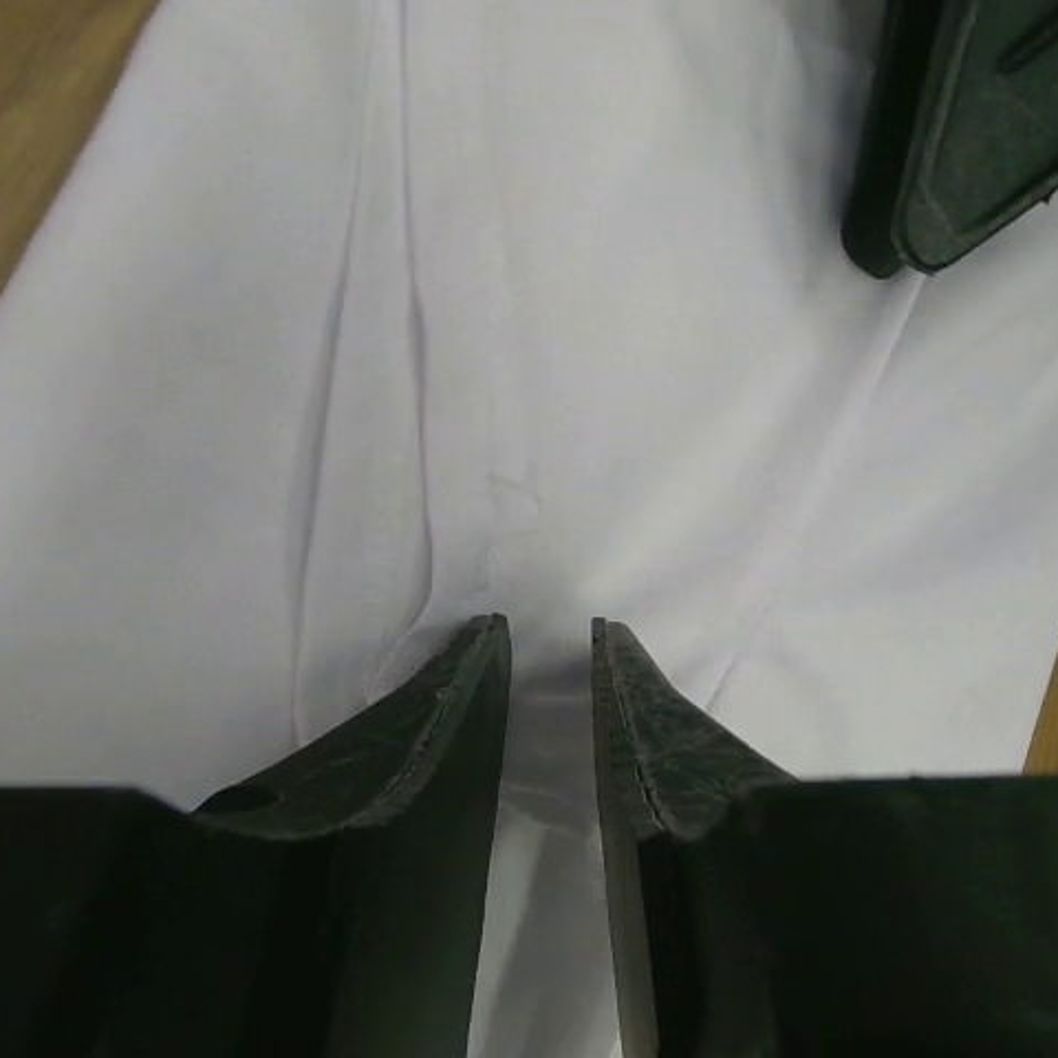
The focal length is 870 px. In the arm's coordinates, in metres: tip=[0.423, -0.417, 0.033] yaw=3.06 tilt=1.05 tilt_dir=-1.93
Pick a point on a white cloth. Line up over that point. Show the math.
White cloth: at (413, 318)
Spot straight below the gripper: (526, 635)
Offset right in the picture ≈ -0.023 m
Offset up in the picture ≈ 0.055 m
Picture right, in the arm's axes = (cos(yaw), sin(yaw)) = (cos(3.06), sin(3.06)) = (-0.997, 0.082)
Picture up, in the arm's axes = (-sin(yaw), cos(yaw)) = (-0.082, -0.997)
Move = offset right × picture right + offset up × picture up = -0.023 × (-0.997, 0.082) + 0.055 × (-0.082, -0.997) = (0.018, -0.057) m
Goal = tip + move = (0.423, -0.417) + (0.018, -0.057) = (0.441, -0.474) m
Distance to move = √(0.018² + (-0.057)²) = 0.060 m
Lined up before moving (within 0.02 m)? 0.060 ≥ 0.02, so no
